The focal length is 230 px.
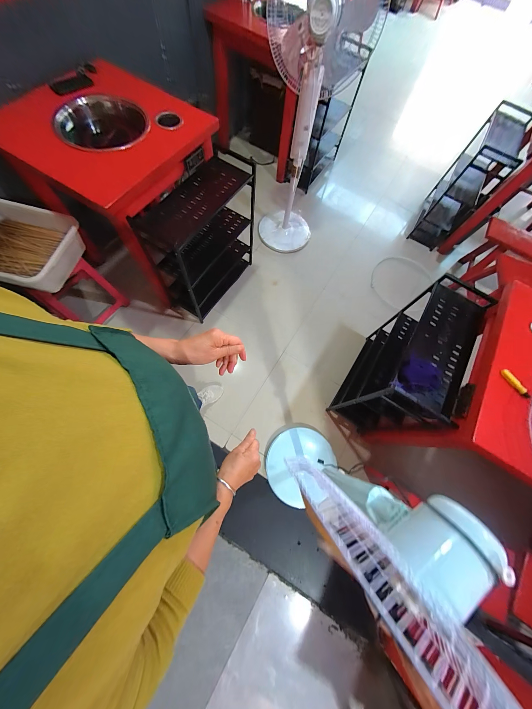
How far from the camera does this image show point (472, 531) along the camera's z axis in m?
0.331

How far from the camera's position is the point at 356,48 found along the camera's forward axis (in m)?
1.488

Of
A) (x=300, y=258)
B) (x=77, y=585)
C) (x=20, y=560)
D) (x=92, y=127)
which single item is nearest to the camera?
(x=20, y=560)

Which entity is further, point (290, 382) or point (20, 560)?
point (290, 382)

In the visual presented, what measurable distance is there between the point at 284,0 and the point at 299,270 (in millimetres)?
1729

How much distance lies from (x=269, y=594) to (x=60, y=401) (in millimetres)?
1379

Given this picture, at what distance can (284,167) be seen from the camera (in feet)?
5.651

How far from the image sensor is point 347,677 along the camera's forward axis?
96.1 centimetres

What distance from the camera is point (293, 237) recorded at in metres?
1.705

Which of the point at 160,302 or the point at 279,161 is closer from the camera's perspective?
the point at 160,302

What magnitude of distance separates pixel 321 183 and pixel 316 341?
4.997 feet

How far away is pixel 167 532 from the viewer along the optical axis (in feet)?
0.669

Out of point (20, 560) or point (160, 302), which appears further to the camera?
point (160, 302)

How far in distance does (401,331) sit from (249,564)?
1.347 m

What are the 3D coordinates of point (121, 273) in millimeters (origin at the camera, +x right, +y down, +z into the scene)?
(-919, -513, 1456)

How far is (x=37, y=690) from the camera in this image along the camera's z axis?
0.116 metres

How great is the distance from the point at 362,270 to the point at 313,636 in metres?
2.023

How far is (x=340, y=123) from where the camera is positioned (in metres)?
1.835

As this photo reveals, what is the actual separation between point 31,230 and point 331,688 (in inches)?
93.23

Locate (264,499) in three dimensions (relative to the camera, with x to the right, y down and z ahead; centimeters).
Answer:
(-0.9, 73.9, 117.1)

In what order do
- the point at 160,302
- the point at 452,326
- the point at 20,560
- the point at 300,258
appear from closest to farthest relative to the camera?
the point at 20,560 → the point at 452,326 → the point at 160,302 → the point at 300,258

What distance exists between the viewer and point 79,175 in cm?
99.9

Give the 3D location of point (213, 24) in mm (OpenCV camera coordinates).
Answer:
(-295, -1854, 1285)
